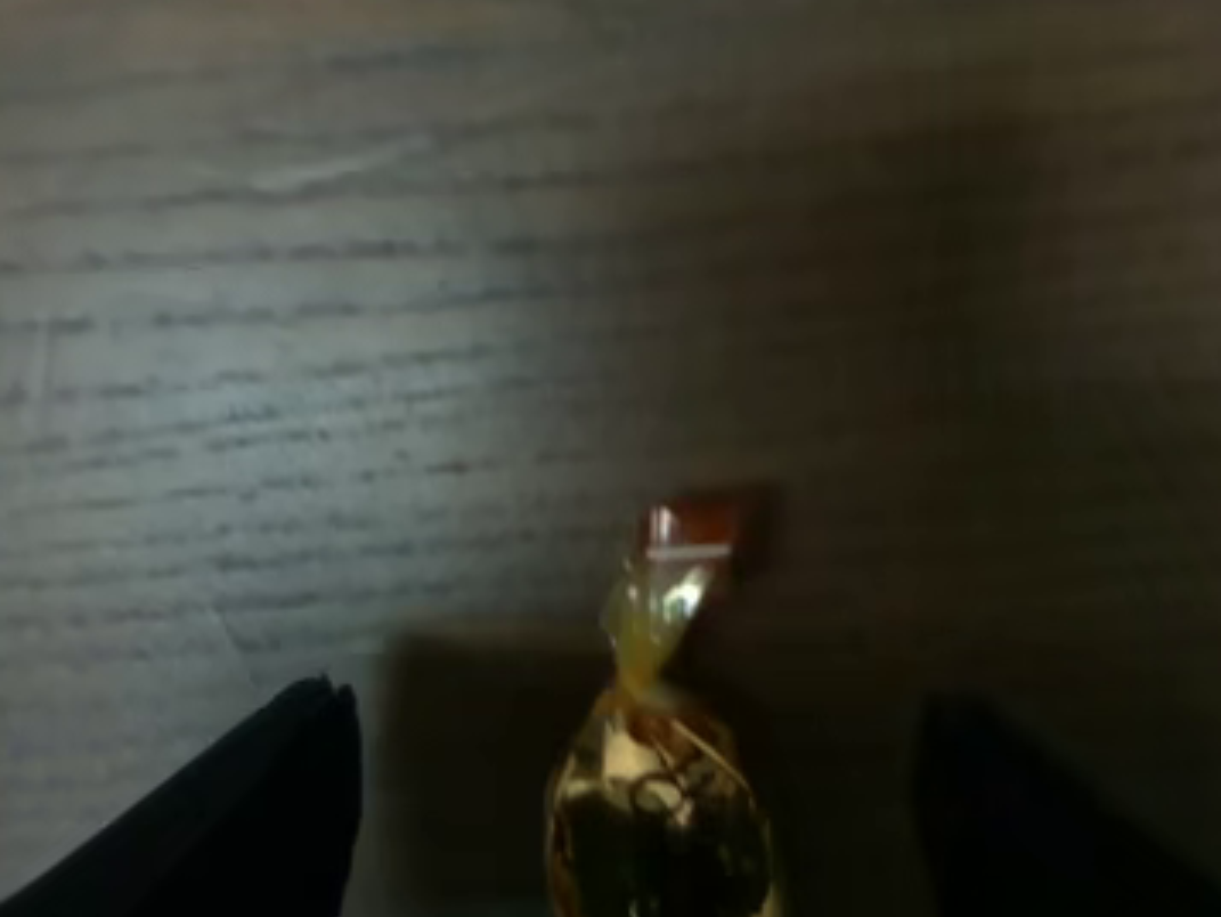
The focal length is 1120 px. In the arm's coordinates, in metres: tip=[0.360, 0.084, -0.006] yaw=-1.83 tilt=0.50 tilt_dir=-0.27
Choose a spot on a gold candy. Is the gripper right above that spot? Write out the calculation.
Gold candy: pixel (658, 816)
Where the gripper would land: (654, 687)
Offset right in the image ≈ 0.001 m
Offset up in the image ≈ -0.010 m
Image right, in the arm's axes = (cos(yaw), sin(yaw)) = (cos(-1.83), sin(-1.83)) = (-0.256, -0.967)
Image up, in the arm's axes = (-sin(yaw), cos(yaw)) = (0.967, -0.256)
Move = offset right × image right + offset up × image up = 0.001 × (-0.256, -0.967) + (-0.010) × (0.967, -0.256) = (-0.010, 0.002) m
New position = tip + move = (0.360, 0.084) + (-0.010, 0.002) = (0.350, 0.086) m
Distance to move = √((-0.010)² + 0.002²) = 0.010 m
Lined up (within 0.02 m)? 0.010 < 0.02, so yes
